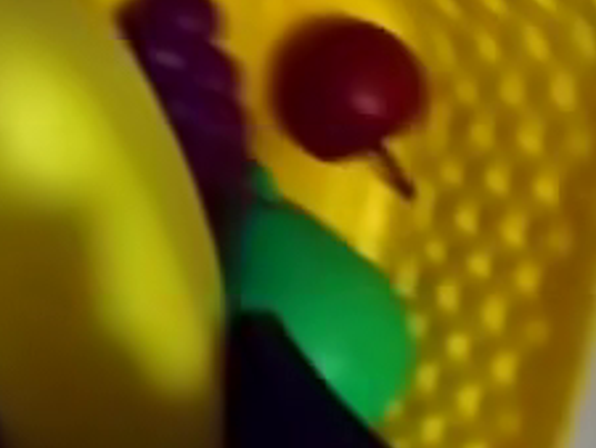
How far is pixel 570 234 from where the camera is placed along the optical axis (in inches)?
11.77

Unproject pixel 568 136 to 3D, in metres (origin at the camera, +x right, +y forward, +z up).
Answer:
(0.082, 0.302, 0.025)

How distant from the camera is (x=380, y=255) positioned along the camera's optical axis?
0.358 m

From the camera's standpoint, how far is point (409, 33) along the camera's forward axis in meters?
0.349

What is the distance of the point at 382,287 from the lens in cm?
31.7

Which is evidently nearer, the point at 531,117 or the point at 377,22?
the point at 531,117

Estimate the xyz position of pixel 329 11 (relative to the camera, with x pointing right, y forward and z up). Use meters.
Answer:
(0.011, 0.341, 0.071)

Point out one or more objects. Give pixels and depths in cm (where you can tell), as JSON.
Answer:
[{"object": "basket", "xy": [520, 14], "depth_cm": 30.9}, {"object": "banana", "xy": [17, 200]}, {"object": "green pear", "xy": [316, 303], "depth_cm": 30.4}, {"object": "small red fruit", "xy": [348, 86], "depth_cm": 31.4}]

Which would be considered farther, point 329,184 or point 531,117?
point 329,184

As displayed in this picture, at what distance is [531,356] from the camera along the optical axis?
0.307 metres

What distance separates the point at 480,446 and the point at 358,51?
0.130 m

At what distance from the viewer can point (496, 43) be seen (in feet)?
1.066

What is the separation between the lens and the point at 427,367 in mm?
342

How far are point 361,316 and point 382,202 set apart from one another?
0.193 feet

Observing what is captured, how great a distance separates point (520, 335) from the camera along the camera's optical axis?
31.1 centimetres

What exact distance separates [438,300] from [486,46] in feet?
0.280

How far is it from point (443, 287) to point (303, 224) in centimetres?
5.9
